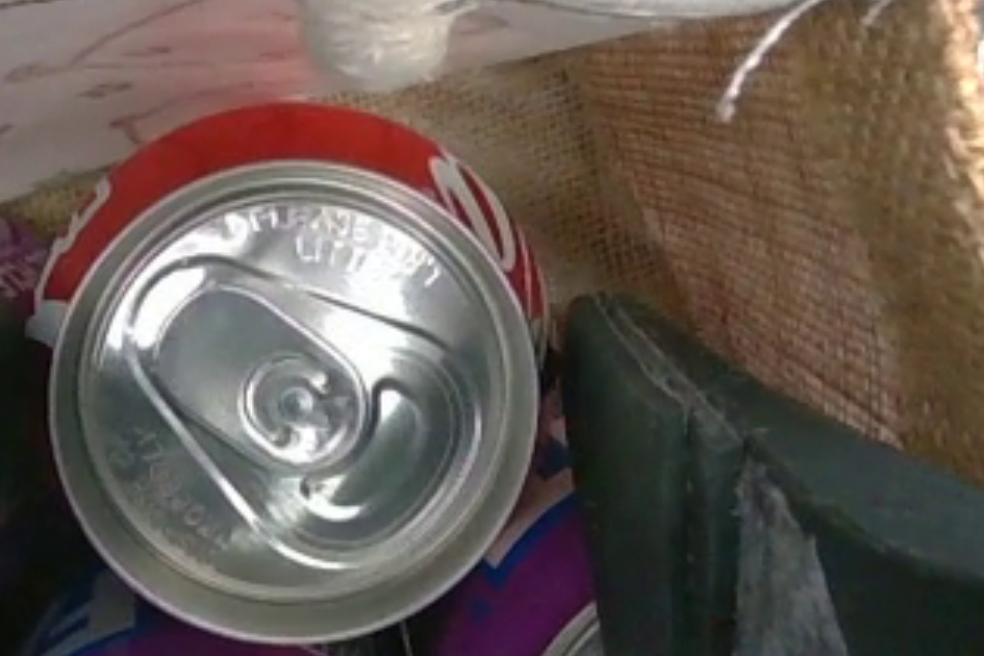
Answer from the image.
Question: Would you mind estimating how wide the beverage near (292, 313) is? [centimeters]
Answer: 5.2

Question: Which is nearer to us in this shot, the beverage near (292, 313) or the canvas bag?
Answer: beverage

